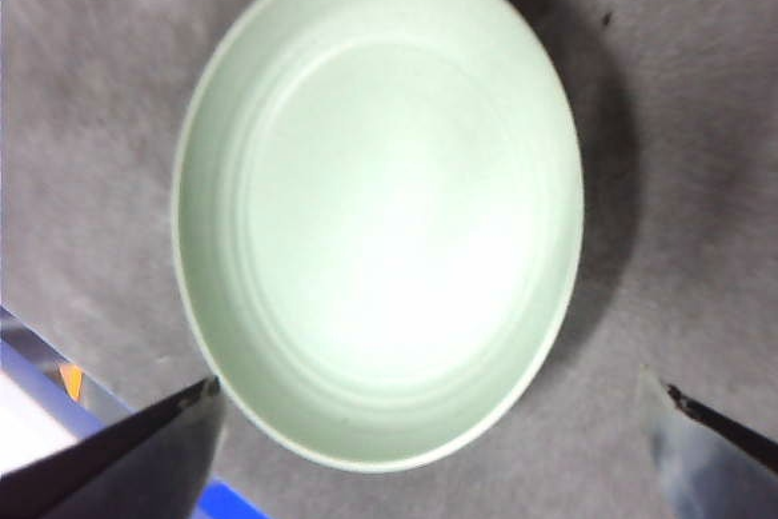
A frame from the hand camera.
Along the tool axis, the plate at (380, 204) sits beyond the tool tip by 5.0 inches.
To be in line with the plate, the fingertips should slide 0.9 inches left.
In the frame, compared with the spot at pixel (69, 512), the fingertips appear higher.
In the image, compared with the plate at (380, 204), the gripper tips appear lower.
